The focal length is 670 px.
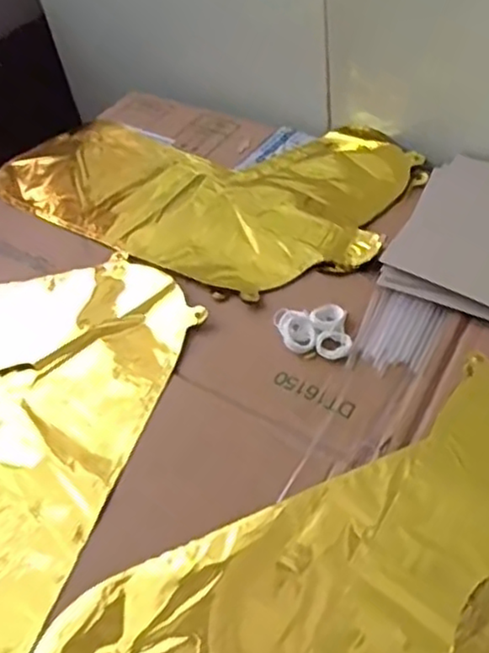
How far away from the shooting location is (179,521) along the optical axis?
44.9 centimetres

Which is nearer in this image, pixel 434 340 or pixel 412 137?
pixel 434 340

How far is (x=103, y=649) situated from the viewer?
40.9 centimetres

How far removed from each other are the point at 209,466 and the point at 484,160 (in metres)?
0.40

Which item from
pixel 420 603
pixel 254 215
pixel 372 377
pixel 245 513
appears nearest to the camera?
pixel 420 603

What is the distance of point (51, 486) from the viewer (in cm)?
47.9

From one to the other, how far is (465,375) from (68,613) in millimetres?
304

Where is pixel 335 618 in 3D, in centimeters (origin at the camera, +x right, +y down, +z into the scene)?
(5.2, 16.3, 40.0)

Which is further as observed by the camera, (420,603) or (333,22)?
(333,22)

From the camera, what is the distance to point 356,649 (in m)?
0.39

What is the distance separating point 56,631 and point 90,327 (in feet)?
0.73

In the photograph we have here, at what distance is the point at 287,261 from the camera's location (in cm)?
58.3

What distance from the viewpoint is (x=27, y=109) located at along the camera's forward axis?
1.23 m

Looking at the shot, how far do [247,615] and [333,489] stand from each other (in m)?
0.09

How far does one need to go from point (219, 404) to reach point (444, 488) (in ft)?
0.54

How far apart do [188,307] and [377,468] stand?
20.0 centimetres

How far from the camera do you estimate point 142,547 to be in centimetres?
44.1

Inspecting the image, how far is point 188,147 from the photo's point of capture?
28.57 inches

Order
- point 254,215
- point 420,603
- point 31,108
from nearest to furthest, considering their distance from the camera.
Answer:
point 420,603 < point 254,215 < point 31,108

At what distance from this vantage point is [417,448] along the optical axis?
1.503ft

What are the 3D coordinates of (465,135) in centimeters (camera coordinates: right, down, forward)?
(21.3, -18.5, 62.6)

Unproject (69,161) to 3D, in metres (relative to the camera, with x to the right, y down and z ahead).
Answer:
(-0.200, -0.190, 0.762)

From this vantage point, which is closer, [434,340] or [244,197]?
[434,340]
